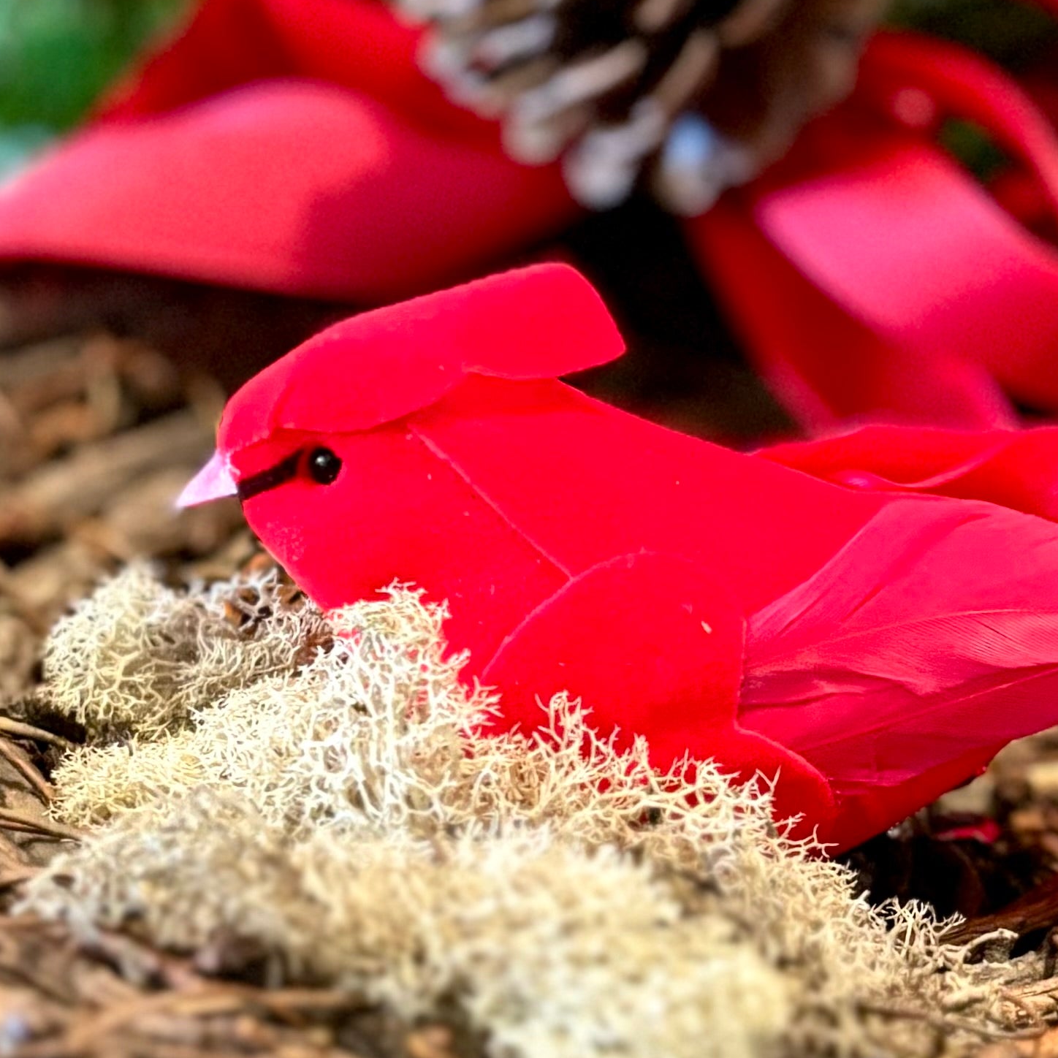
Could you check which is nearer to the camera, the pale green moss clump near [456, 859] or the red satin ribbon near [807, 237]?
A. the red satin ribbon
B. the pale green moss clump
B
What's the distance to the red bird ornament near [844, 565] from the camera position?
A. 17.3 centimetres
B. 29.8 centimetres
B
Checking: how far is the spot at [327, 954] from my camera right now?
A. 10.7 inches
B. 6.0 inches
A
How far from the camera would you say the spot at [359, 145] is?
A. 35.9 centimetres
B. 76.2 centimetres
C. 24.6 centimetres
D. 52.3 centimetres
A
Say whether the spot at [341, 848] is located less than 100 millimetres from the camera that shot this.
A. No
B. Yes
A
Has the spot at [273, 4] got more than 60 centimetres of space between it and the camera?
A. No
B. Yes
A
